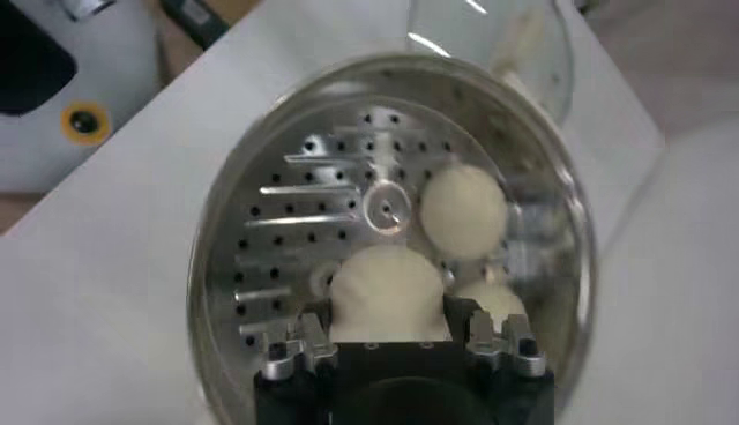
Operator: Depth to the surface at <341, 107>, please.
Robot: Around 29.2 centimeters.
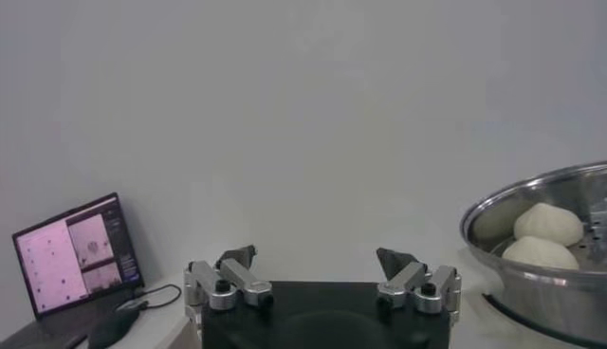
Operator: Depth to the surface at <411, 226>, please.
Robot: Around 70.8 centimeters.
